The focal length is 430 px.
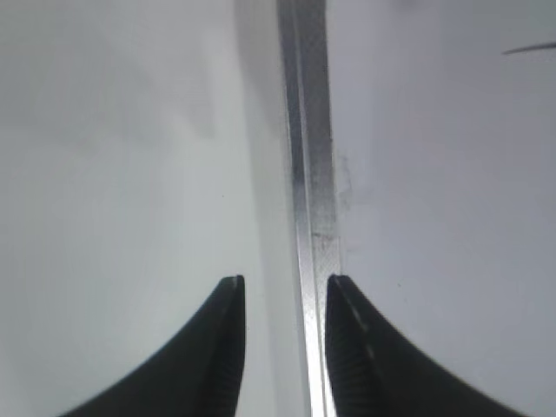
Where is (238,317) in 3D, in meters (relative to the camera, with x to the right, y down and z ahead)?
(-0.009, 0.029, 0.102)

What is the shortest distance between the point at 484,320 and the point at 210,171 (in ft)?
0.555

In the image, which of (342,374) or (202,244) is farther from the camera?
(202,244)

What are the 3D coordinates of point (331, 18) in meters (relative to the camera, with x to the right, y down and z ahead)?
(0.025, -0.083, 0.203)

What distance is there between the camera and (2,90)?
0.216 meters

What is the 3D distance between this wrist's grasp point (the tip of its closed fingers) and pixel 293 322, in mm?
129

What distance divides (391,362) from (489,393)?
0.217 metres

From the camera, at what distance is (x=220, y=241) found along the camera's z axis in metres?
0.232

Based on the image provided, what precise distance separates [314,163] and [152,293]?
116 mm

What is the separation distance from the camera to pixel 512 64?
0.205 m

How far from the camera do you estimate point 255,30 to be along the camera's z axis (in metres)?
0.206

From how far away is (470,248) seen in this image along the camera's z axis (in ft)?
0.744

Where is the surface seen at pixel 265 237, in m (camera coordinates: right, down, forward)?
(-0.007, 0.023, 0.231)

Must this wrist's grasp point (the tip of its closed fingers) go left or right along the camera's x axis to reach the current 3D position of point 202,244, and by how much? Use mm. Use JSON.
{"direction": "left", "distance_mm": 44}

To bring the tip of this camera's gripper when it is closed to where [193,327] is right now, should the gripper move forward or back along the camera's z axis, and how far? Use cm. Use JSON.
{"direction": "back", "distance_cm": 3.1}

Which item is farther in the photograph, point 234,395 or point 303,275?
point 303,275

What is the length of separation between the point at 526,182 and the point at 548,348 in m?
0.098

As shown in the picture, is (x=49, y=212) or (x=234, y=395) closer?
(x=234, y=395)

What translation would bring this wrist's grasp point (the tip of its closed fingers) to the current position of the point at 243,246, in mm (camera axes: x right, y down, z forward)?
(-21, -7, 113)

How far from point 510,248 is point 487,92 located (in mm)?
83

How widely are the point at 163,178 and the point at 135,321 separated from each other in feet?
0.281

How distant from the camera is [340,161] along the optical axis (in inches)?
8.64

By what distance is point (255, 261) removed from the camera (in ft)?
0.770

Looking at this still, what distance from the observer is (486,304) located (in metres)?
0.234

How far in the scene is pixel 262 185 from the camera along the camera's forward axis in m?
0.224
